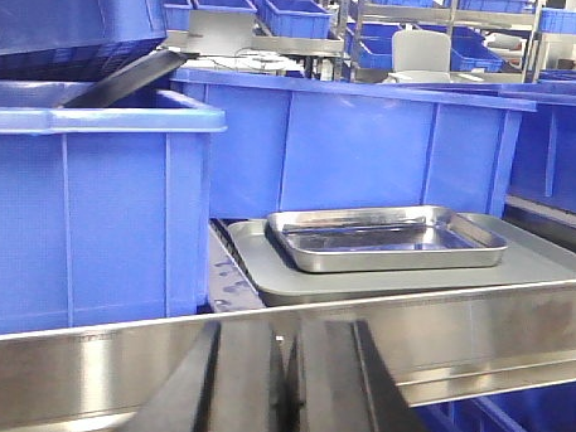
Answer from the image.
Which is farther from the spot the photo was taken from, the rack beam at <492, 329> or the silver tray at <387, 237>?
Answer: The silver tray.
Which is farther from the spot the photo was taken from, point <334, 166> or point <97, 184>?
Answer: Point <334, 166>.
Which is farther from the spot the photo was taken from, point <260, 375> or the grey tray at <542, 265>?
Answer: The grey tray at <542, 265>.
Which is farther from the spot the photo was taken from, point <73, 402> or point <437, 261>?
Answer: Point <437, 261>.
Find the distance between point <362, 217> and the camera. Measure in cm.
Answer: About 78.3 cm.
